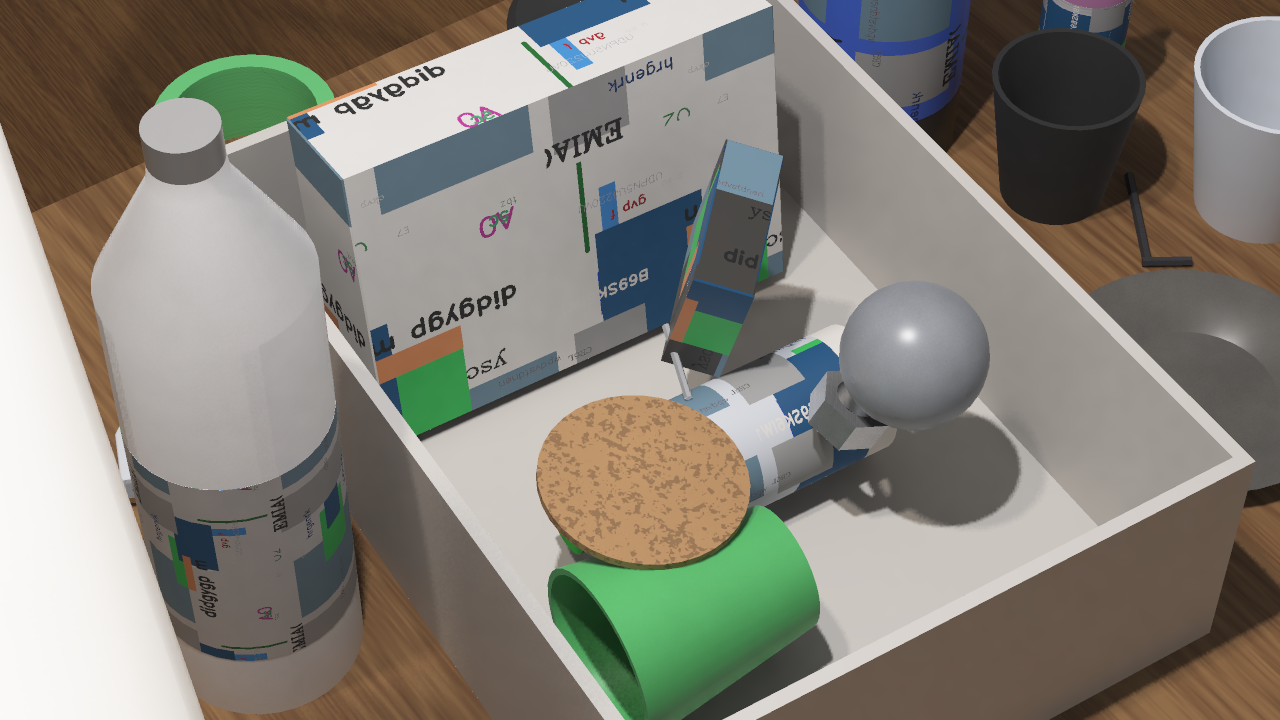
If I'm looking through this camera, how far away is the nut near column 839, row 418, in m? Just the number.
1.19
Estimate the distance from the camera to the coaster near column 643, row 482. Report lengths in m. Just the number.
1.15
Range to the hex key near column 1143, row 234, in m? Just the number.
1.37
